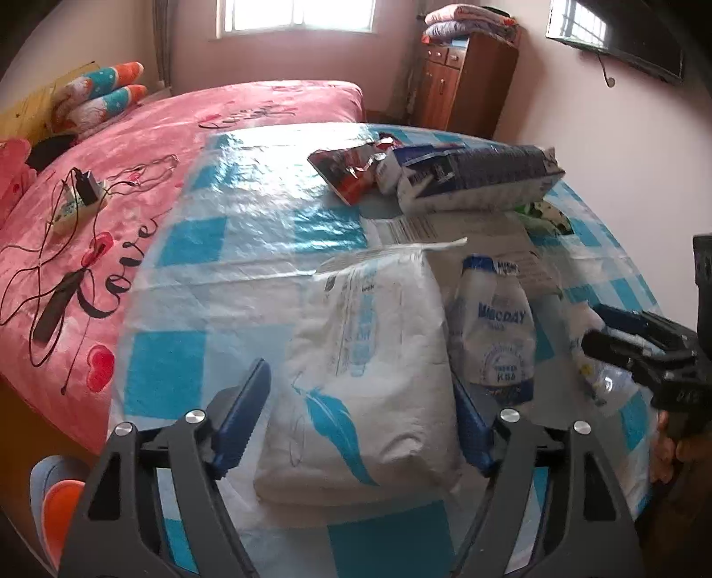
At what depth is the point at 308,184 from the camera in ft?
0.89

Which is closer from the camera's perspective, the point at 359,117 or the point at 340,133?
the point at 340,133

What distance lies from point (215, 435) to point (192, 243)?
0.19 metres

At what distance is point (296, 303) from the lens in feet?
0.58

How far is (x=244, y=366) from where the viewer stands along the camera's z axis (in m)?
0.15

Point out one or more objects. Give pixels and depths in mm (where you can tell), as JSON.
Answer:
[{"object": "pink cover", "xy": [134, 187], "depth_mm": 434}, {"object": "red wrapper", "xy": [352, 169], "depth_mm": 251}, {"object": "plug strip", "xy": [76, 200]}, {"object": "brown wooden cupboard", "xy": [463, 85], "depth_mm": 1071}, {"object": "blue feather", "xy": [337, 425], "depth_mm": 87}]

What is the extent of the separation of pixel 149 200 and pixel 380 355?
1.778ft

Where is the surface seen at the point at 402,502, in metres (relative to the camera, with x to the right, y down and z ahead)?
(0.026, 0.108, 0.107)

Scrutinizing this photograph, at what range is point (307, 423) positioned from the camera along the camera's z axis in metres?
0.09

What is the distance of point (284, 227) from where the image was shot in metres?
0.22

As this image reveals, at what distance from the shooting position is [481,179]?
17.1 centimetres

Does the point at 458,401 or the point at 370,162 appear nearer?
the point at 458,401

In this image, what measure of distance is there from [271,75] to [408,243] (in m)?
2.61

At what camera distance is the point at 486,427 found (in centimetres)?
6.8

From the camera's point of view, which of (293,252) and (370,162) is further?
(370,162)

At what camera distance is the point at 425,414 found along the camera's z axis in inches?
3.27

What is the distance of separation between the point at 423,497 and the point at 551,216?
26.6 cm

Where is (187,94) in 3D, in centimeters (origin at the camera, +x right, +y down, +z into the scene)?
(-103.4, -123.7, 114.3)
